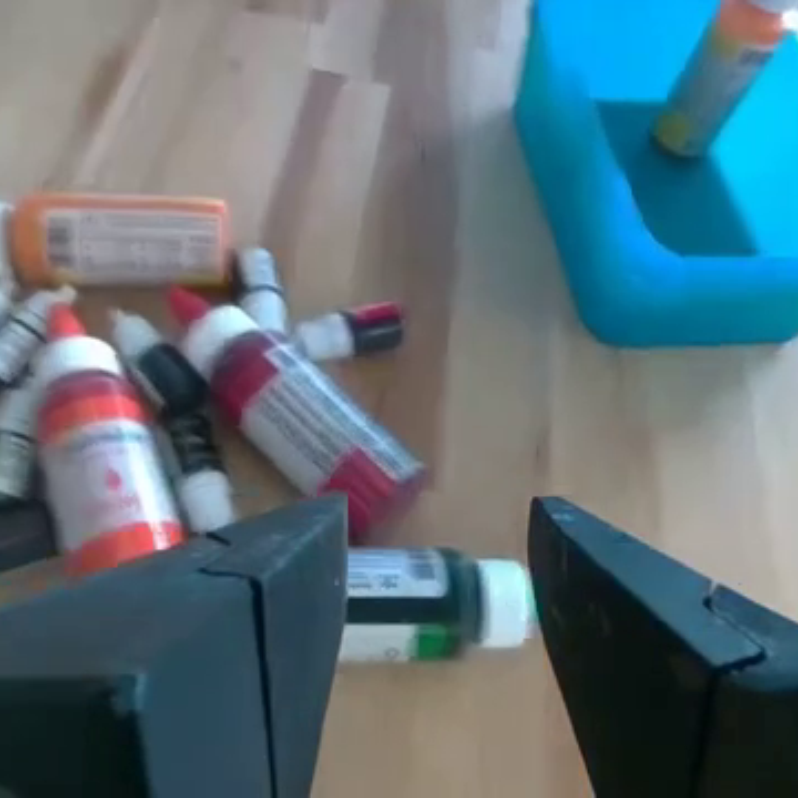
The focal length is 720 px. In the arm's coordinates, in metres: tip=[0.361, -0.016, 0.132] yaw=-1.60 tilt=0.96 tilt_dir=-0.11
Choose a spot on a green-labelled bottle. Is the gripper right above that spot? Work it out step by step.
Green-labelled bottle: at (422, 599)
Going straight down, the gripper lands at: (363, 711)
Offset right in the image ≈ 0.014 m
Offset up in the image ≈ 0.025 m
Image right, in the arm's axes = (cos(yaw), sin(yaw)) = (cos(-1.60), sin(-1.60)) = (-0.029, -1.000)
Image up, in the arm's axes = (-sin(yaw), cos(yaw)) = (1.000, -0.029)
Move = offset right × image right + offset up × image up = 0.014 × (-0.029, -1.000) + 0.025 × (1.000, -0.029) = (0.025, -0.015) m
Target = tip + move = (0.361, -0.016) + (0.025, -0.015) = (0.386, -0.031) m
Length of the move = √(0.025² + (-0.015)²) = 0.029 m
Lined up (within 0.02 m)? 0.029 ≥ 0.02, so no
